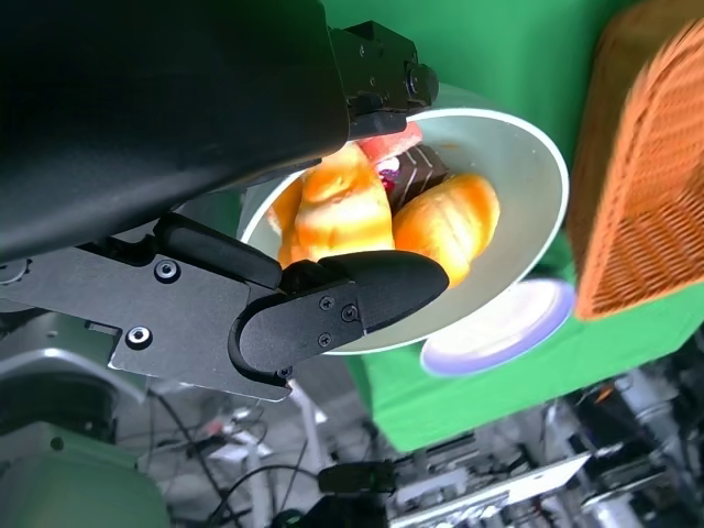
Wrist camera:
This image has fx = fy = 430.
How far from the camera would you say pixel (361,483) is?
13.7 in
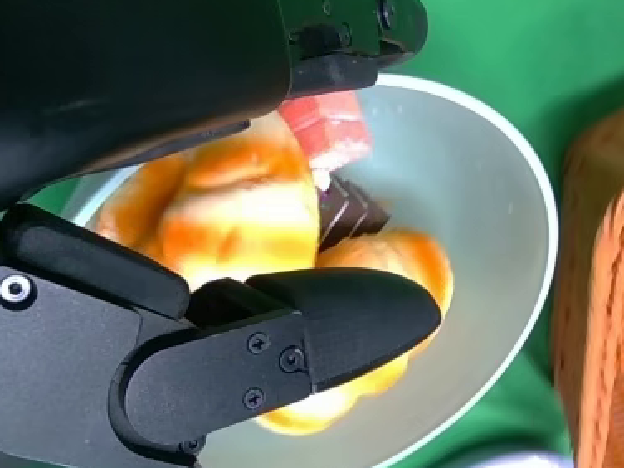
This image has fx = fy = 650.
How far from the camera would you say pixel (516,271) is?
12.1 in
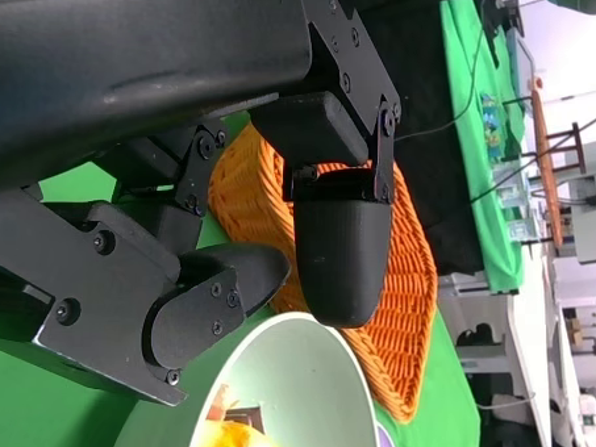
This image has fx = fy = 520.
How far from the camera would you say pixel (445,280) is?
45.4 in
